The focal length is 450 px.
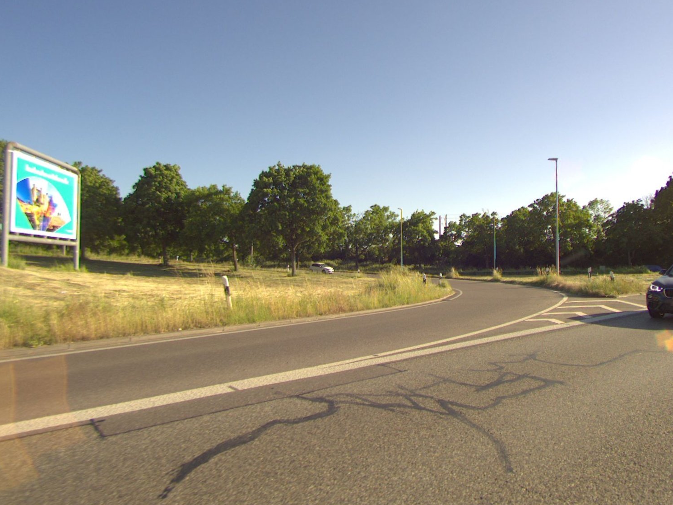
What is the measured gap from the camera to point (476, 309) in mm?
13210

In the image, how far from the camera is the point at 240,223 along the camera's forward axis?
57.8 meters

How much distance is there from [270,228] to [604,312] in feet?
151

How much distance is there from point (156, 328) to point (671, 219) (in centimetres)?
8738

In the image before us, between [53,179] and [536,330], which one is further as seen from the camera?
[53,179]

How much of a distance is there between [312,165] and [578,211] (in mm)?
48731

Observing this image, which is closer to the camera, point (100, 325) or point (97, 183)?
point (100, 325)

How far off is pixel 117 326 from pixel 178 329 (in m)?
1.13

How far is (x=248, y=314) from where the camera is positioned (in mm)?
11071

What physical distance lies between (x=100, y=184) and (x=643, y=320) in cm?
7086

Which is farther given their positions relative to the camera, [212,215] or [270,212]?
[212,215]

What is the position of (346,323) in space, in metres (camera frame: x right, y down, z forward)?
(0.25, 1.62, 10.62)

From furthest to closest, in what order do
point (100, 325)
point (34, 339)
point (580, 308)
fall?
1. point (580, 308)
2. point (100, 325)
3. point (34, 339)

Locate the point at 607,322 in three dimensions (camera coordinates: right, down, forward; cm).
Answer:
(603, 151, 957)

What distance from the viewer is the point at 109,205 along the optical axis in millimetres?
64771

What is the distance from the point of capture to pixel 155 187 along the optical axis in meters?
65.5

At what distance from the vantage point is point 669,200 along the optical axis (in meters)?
69.9

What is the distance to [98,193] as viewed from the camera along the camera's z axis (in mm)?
64033

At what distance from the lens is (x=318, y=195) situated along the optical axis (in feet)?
177

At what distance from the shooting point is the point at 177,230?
6675 cm

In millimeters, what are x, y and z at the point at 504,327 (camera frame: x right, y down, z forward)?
(3493, 1501, 9052)

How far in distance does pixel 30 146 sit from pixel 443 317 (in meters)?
32.0

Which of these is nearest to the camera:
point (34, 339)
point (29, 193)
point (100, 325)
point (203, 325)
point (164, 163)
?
point (34, 339)
